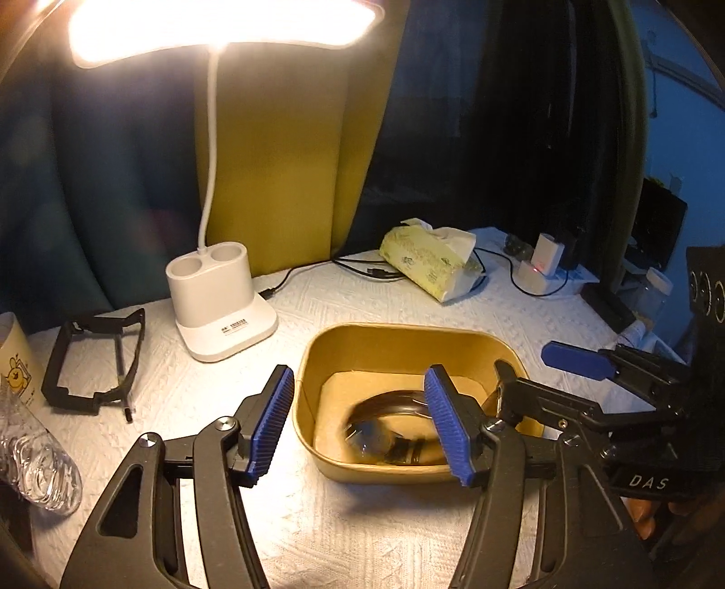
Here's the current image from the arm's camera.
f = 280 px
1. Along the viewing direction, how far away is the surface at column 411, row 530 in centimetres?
approximately 13.1cm
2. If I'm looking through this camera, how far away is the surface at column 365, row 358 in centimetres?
approximately 23.0cm
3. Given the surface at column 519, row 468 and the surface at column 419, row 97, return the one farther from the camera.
the surface at column 419, row 97
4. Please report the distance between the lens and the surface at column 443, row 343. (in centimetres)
approximately 22.2cm
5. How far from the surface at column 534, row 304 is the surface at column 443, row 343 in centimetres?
approximately 23.6cm
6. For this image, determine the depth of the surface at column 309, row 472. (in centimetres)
approximately 16.3cm
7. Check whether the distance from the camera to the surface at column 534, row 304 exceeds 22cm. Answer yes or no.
yes
